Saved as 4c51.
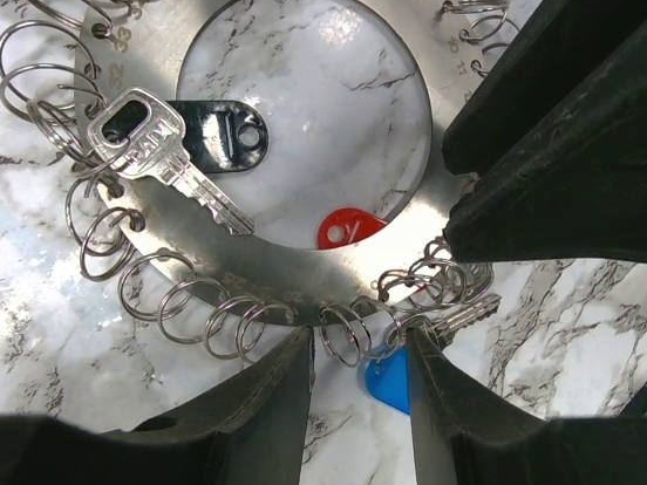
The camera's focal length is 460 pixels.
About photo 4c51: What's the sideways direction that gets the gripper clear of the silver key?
right
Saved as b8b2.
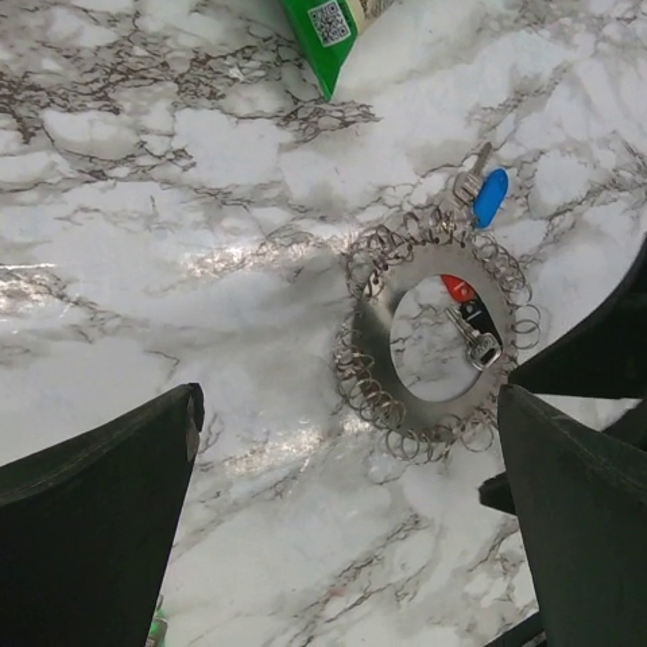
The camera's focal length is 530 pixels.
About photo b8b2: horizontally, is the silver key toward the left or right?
right
